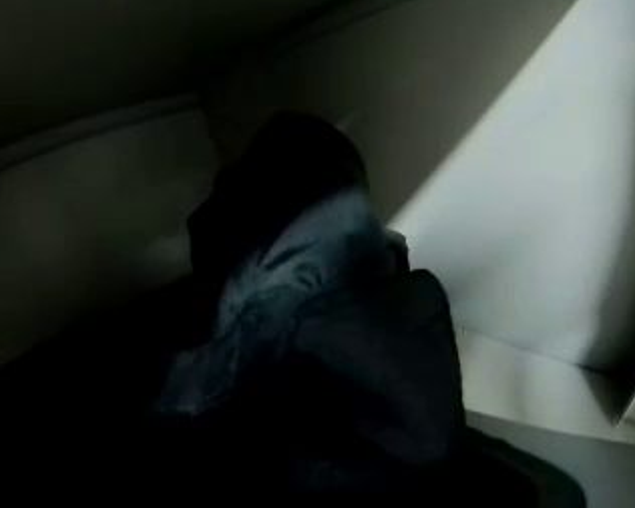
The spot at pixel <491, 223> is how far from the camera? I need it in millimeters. 139 mm
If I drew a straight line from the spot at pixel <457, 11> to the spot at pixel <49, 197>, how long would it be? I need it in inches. 12 in
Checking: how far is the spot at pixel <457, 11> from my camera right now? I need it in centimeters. 11 cm
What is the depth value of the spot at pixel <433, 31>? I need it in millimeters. 118 mm
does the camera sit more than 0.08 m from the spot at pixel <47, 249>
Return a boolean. true
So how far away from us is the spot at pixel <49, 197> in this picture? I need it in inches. 8 in
